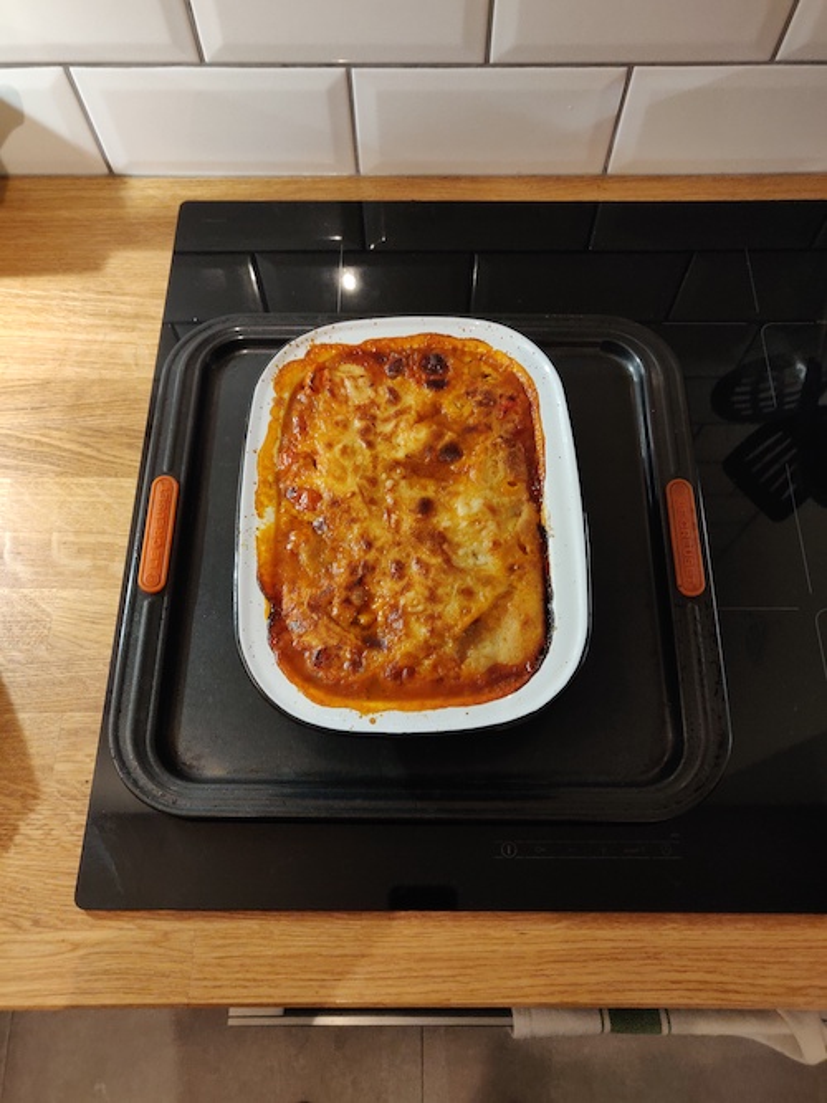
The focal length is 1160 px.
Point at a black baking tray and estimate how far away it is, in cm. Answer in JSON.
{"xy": [497, 776], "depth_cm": 75.0}
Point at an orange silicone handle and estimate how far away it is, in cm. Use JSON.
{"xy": [157, 534], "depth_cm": 81.1}
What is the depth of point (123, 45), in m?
0.84
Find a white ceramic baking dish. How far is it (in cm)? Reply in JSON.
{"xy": [553, 515], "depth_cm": 78.1}
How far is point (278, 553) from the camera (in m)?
0.78
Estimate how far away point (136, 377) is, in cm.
88.3
